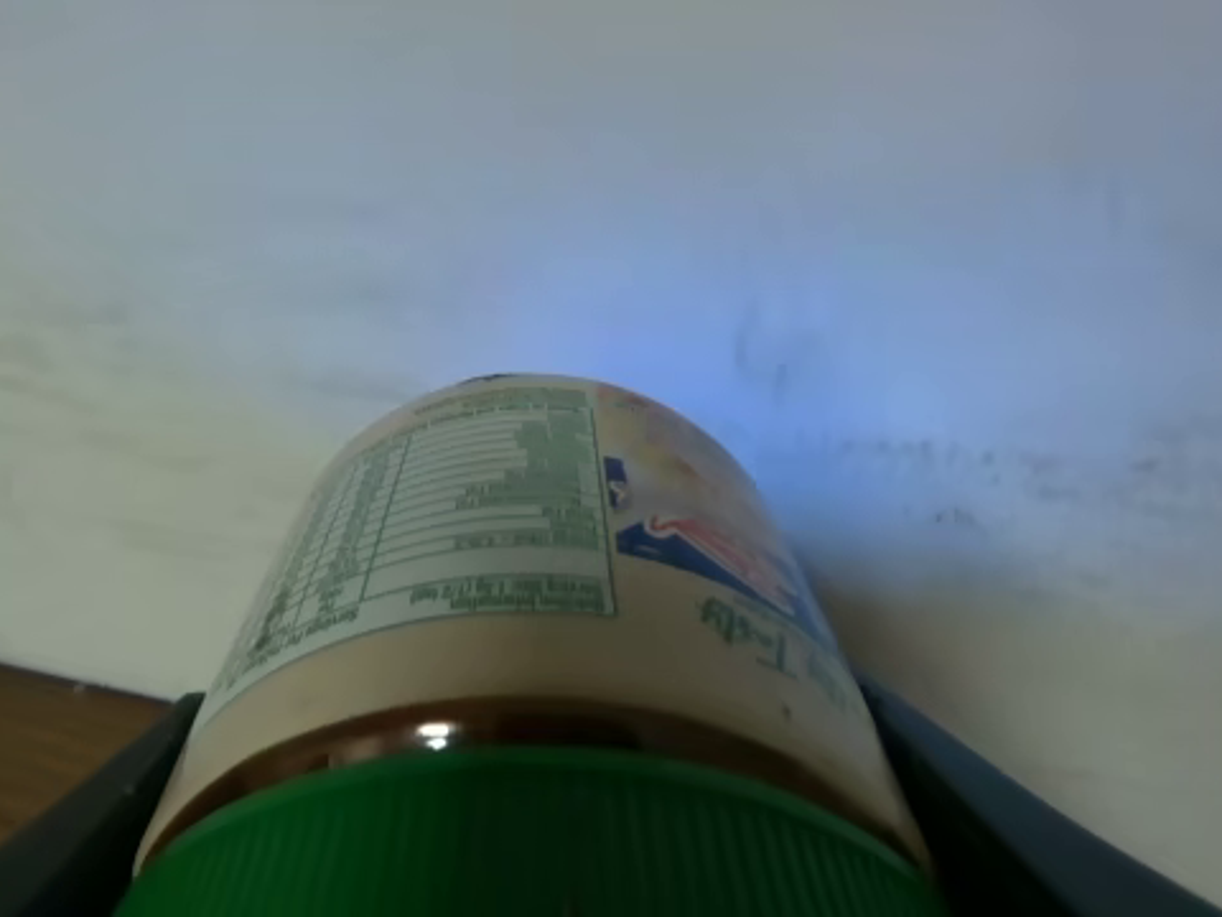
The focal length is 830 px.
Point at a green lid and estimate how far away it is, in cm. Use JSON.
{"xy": [558, 831], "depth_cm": 5.2}
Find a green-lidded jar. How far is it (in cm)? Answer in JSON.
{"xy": [530, 724], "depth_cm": 5.8}
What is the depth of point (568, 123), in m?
0.128
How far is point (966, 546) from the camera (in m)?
0.160
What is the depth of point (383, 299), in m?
0.156
